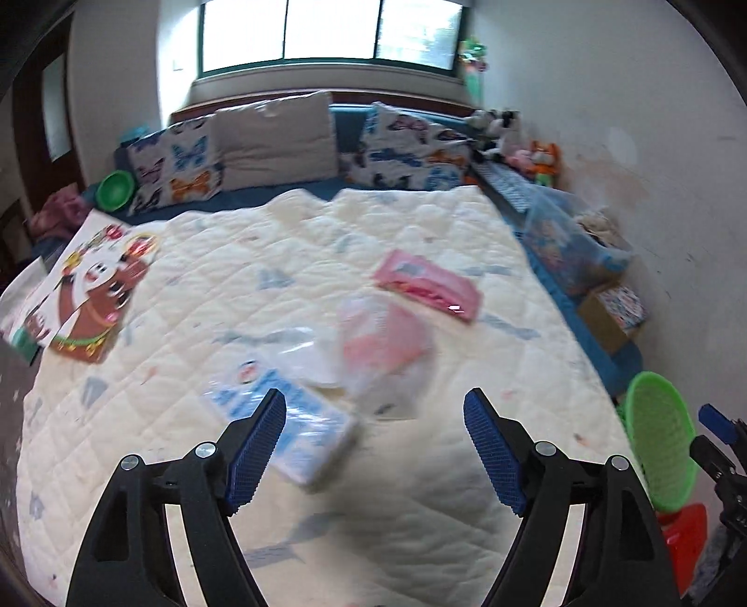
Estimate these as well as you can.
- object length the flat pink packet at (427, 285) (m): 0.127
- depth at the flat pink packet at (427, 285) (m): 0.320
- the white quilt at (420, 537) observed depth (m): 0.173
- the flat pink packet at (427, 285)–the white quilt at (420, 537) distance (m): 0.254
